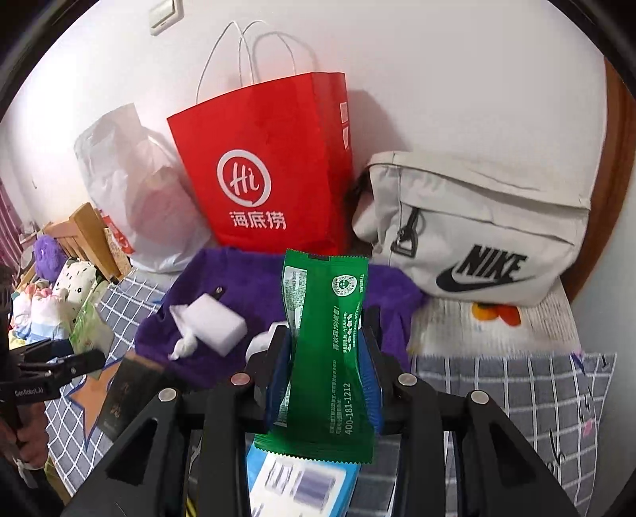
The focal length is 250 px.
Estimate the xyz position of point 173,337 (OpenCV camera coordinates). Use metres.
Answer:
(-0.222, 0.099, 0.306)

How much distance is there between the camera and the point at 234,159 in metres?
0.27

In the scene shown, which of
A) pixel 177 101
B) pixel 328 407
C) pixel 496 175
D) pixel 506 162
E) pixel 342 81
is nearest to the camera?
pixel 328 407

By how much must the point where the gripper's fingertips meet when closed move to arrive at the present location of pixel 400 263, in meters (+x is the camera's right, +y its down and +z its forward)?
(0.096, -0.045, 0.170)

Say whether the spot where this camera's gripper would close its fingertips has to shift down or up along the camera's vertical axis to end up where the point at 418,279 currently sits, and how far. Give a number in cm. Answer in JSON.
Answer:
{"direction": "up", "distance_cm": 2.5}

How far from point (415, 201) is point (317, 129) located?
0.14m

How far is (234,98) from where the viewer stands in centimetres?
21.6

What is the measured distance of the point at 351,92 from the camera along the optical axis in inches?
11.18

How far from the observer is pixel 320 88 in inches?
8.16

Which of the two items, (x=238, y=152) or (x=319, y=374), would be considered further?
(x=238, y=152)

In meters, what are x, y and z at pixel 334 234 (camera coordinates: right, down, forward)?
(0.015, -0.049, 0.324)

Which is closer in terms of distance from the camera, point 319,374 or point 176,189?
point 319,374

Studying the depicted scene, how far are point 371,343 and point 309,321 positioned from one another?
3.8cm

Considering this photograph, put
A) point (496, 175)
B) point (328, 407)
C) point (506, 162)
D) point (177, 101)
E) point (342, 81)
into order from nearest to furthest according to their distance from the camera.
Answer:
point (328, 407)
point (496, 175)
point (342, 81)
point (506, 162)
point (177, 101)

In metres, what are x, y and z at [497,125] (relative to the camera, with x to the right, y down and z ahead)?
(0.260, -0.215, 0.246)

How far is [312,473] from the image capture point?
5.42 inches

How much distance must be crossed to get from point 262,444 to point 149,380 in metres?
0.21

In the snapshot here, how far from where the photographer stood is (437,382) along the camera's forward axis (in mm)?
226

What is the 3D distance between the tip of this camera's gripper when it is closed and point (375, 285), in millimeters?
193

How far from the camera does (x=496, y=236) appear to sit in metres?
0.23

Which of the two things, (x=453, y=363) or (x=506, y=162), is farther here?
(x=506, y=162)

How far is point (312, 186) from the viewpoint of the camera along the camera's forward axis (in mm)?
276

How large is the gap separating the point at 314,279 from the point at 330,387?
0.202ft

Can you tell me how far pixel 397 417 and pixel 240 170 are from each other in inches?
12.18

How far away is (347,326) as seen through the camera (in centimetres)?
12.5

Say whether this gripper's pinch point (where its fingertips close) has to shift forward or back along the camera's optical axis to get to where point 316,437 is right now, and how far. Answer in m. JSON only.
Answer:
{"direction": "back", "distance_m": 0.045}

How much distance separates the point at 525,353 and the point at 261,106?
43.9 cm
